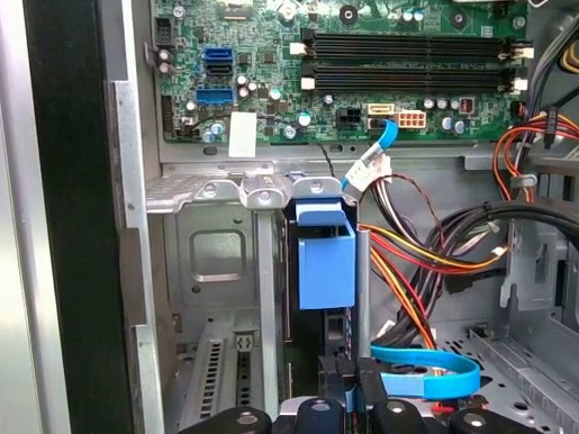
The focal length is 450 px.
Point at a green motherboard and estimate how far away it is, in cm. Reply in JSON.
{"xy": [254, 5], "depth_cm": 27.5}
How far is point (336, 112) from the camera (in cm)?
28.5
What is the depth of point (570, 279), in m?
0.293
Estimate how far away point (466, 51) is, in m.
0.294
